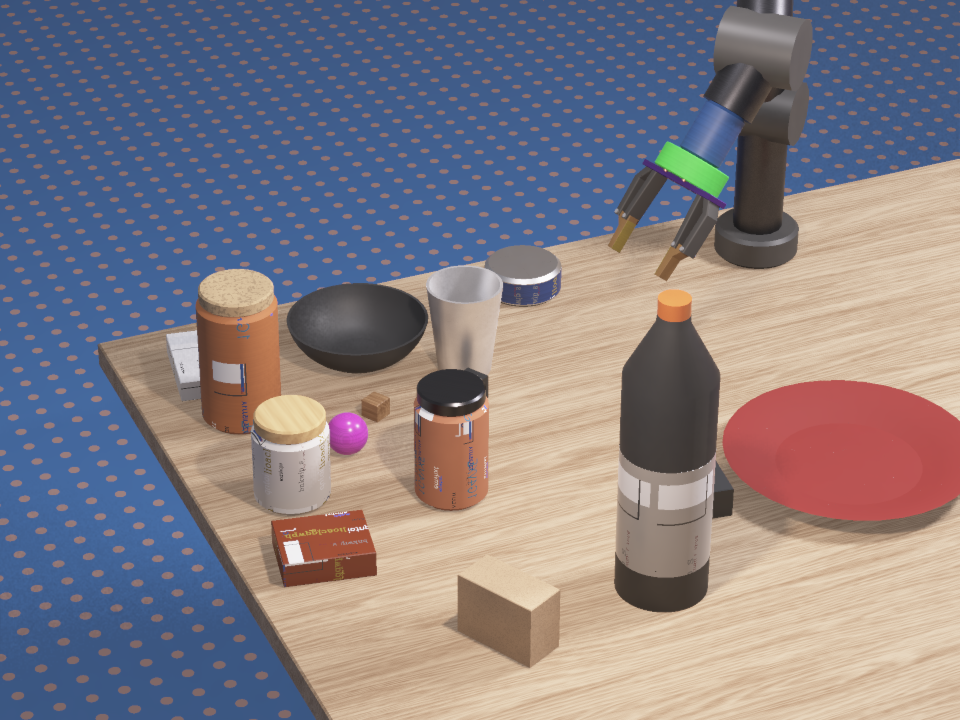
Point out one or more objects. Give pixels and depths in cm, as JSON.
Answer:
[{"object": "jar", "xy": [291, 455], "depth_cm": 256.0}]

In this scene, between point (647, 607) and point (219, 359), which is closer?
point (647, 607)

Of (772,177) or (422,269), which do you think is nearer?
(772,177)

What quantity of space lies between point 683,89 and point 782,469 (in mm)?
2400

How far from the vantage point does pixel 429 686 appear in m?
2.379

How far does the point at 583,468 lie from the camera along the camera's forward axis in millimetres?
2676

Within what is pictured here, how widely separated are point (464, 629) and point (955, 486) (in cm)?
52.6

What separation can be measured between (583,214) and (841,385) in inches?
72.01

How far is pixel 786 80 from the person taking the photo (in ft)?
8.550

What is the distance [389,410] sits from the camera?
2756 millimetres

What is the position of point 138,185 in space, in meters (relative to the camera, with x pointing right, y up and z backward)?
(-0.594, 0.304, -4.653)

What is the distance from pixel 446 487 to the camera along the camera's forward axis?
8.499ft

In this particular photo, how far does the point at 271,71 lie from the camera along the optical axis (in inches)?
198.68

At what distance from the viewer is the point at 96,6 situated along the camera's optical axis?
5298 mm

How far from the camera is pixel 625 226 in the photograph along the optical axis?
2.683 meters

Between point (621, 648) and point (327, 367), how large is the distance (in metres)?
0.543

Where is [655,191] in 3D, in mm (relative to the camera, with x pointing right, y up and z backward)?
(176, 169, -2684)

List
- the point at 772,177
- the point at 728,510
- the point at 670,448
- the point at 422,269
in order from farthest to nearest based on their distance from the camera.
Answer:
1. the point at 422,269
2. the point at 772,177
3. the point at 728,510
4. the point at 670,448
